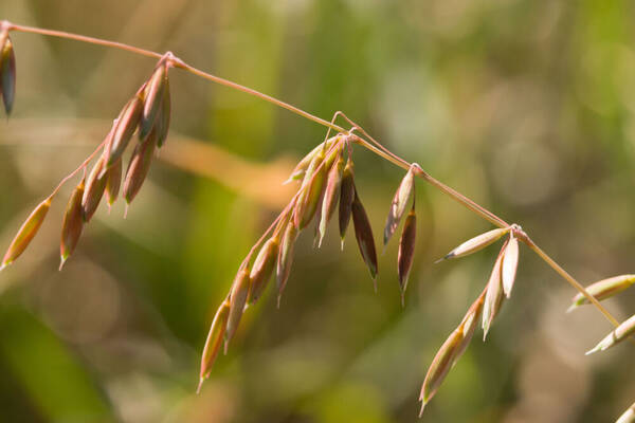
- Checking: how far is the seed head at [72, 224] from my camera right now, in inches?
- about 2.9 inches
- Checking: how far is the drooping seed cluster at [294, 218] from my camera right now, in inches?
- about 2.9 inches
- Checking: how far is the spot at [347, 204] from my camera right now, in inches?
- about 2.9 inches
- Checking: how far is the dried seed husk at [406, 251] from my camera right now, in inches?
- about 3.0 inches
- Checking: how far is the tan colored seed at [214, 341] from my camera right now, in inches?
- about 3.0 inches
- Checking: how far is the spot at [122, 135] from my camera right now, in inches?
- about 2.8 inches
